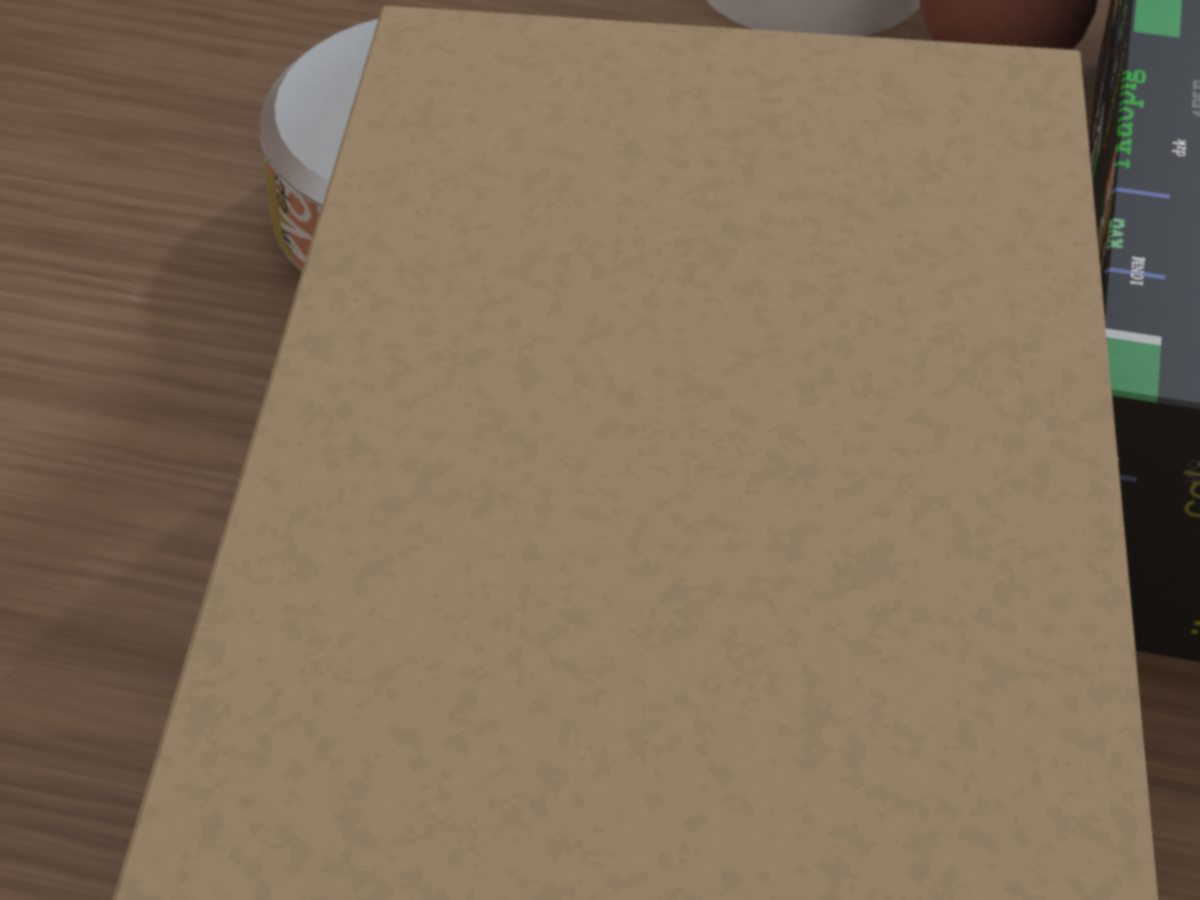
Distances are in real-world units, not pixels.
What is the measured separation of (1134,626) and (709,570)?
144 mm

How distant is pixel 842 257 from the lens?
1.297 ft

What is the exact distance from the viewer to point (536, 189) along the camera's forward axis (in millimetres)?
408

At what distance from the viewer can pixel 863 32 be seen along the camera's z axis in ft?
2.00

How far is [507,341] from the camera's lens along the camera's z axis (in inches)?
14.91

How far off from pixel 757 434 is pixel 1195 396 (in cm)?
9.5

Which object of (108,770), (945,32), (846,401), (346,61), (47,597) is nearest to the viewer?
(846,401)

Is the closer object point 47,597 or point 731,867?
point 731,867

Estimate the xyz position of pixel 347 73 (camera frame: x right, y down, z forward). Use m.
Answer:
(-0.062, -0.093, 0.538)

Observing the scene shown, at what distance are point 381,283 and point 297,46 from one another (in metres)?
0.24

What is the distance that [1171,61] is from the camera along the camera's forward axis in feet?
1.58

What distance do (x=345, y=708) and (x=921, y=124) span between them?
0.17m

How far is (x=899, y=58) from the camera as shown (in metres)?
0.44

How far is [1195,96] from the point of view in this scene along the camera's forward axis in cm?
47.3

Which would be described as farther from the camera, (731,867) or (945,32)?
(945,32)

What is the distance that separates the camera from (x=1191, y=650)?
0.45 metres

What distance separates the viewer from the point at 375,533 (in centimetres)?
34.7

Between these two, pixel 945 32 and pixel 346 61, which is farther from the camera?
pixel 945 32

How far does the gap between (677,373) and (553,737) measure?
0.263 ft

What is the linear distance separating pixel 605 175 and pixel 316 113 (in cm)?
13.7

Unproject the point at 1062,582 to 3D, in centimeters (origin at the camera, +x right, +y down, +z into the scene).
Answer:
(7.2, 2.1, 34.1)

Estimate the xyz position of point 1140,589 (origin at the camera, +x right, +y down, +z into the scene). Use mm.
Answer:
(109, 28, 442)

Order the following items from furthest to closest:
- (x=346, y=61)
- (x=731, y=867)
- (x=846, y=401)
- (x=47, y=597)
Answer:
(x=346, y=61) → (x=47, y=597) → (x=846, y=401) → (x=731, y=867)
